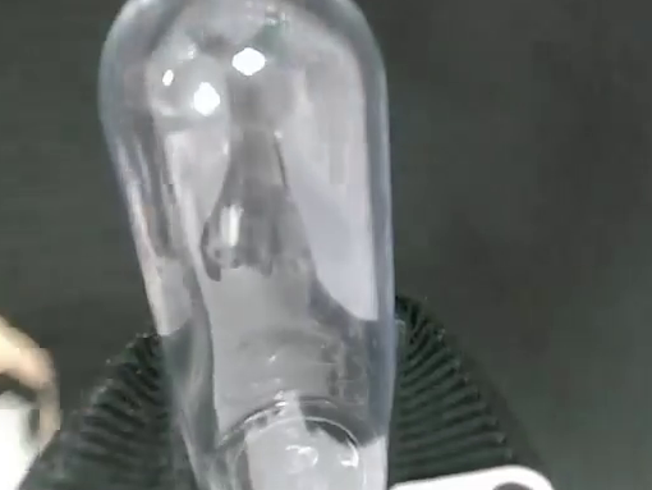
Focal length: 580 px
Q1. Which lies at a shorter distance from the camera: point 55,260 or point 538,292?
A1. Point 55,260

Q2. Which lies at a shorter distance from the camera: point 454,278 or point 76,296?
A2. Point 76,296

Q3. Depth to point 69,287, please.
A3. 16.7 cm

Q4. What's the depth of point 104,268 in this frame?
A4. 16.7 cm

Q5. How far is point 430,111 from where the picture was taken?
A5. 17.2 cm

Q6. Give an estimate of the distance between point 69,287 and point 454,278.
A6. 12.0 cm

